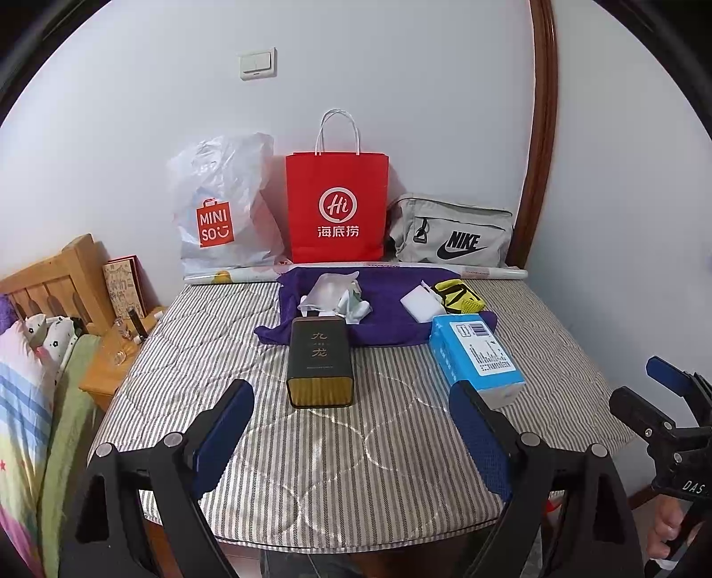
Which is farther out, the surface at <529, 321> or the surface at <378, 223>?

The surface at <378, 223>.

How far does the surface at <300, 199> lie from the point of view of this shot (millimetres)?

Approx. 569 mm.

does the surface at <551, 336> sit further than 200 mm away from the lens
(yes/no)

Yes.

